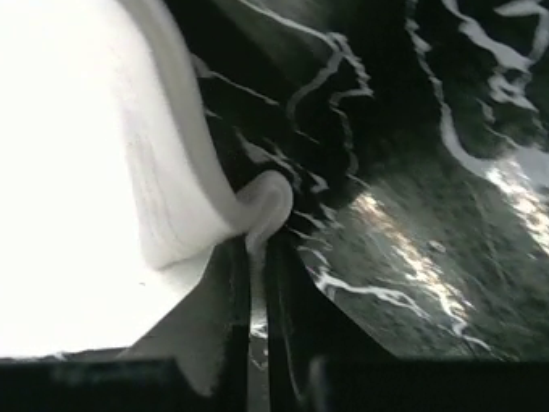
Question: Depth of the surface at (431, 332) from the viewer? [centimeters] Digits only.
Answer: 16.1

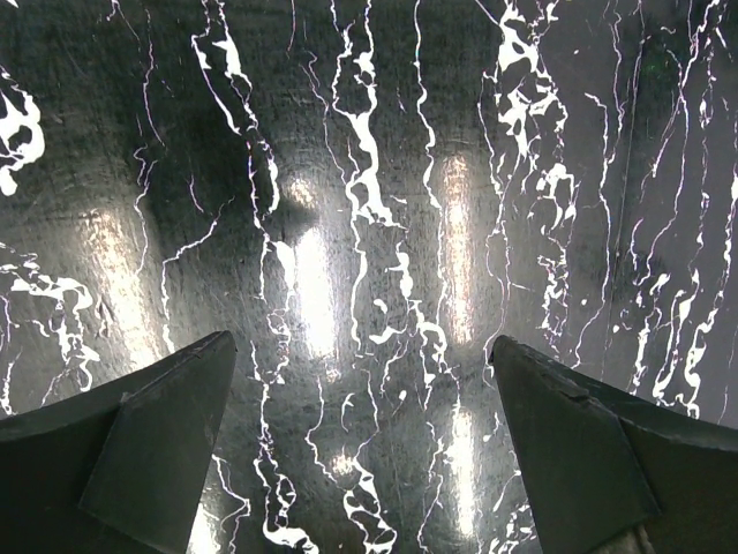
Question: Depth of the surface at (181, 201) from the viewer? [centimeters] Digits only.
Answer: 21.3

